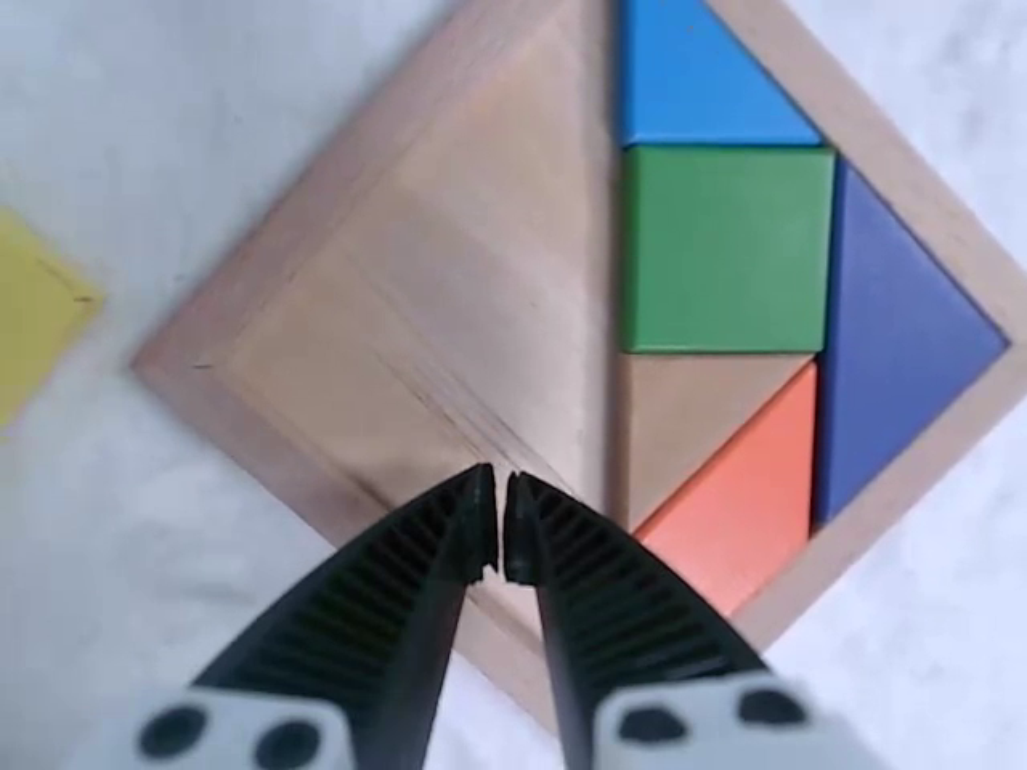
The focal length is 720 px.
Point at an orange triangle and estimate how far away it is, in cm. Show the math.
Pixel: (732, 525)
Edge pixels: (723, 448), (808, 535)
Size in pixels = √((808 - 723)² + (535 - 448)²) = 122 px
True size ≈ 2.3 cm
Depth = focal length × true size / size in pixels = 720 × 2.3 / 122 = 13.6 cm
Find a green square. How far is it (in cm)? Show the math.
Pixel: (726, 225)
Edge pixels: (728, 149), (728, 352)
Size in pixels = 352 - 149 = 203 px
True size ≈ 3.4 cm
Depth = focal length × true size / size in pixels = 720 × 3.4 / 203 = 12.1 cm
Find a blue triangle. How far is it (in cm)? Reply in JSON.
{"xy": [697, 89], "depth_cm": 12.2}
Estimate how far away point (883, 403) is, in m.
0.131
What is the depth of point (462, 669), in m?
0.141
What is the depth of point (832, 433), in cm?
13.1
